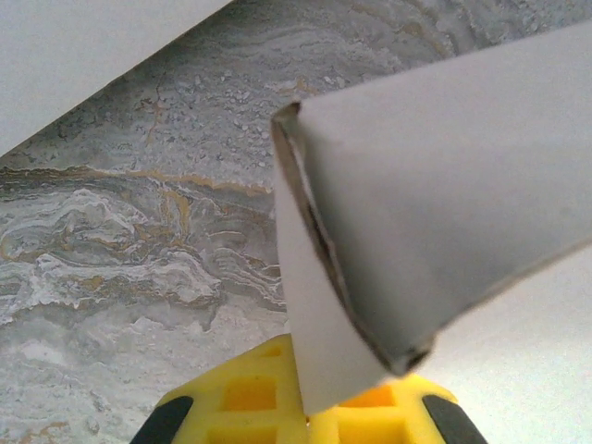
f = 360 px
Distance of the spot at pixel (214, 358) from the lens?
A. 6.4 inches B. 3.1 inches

A. 6.4 inches

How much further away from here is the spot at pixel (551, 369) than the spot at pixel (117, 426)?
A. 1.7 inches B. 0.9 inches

B. 0.9 inches

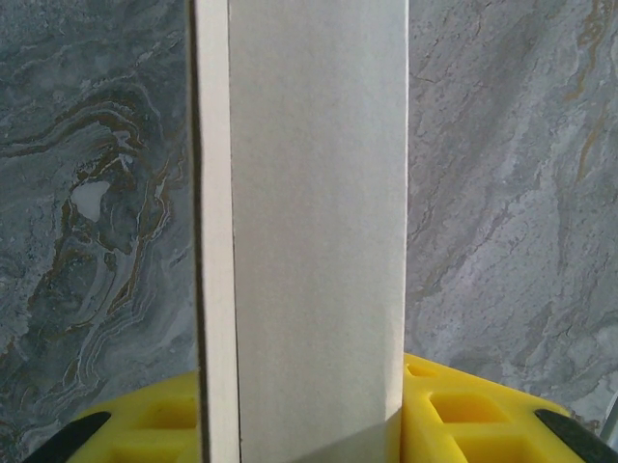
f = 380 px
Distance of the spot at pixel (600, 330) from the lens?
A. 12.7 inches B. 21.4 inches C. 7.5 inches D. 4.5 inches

C. 7.5 inches

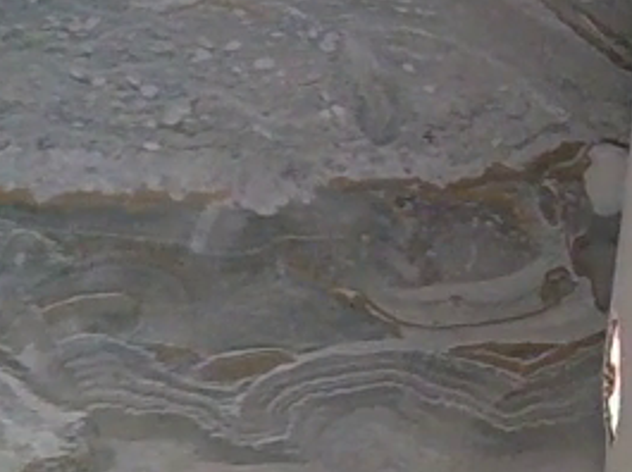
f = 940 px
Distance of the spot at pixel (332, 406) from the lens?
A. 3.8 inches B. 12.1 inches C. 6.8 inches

C. 6.8 inches

